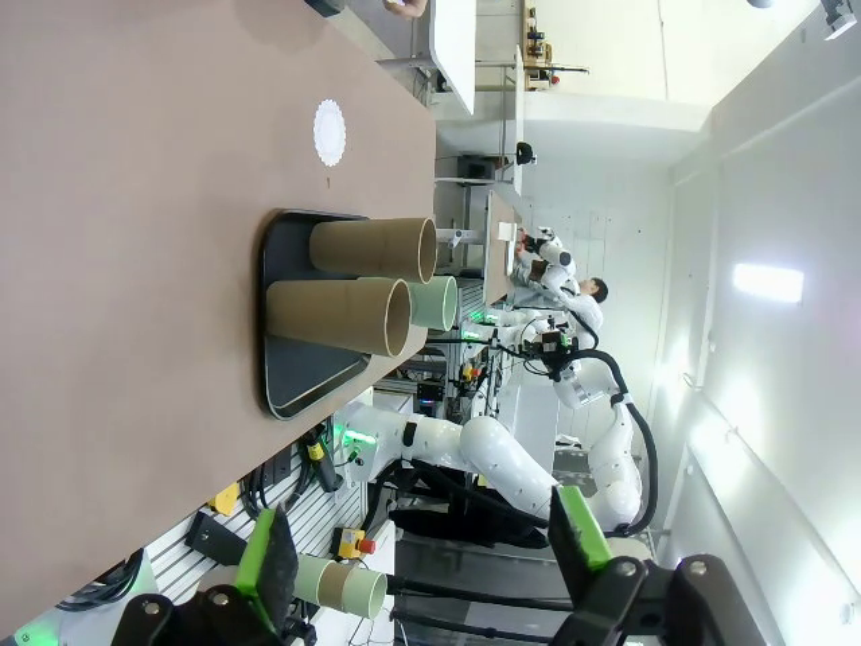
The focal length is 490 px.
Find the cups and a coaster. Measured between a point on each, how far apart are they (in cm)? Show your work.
Cups: at (373, 249), depth ≈ 59.7 cm
Coaster: at (331, 132), depth ≈ 65.5 cm
Gap in the image plane ≈ 19.7 cm
Depth gap = 65.5 - 59.7 = 5.8 cm
Distance = √(gap in the image plane² + depth gap²) = √(19.7² + 5.8²) = 20.5 cm
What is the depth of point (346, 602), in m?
0.694
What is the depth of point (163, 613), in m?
0.079
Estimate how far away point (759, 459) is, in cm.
266.5
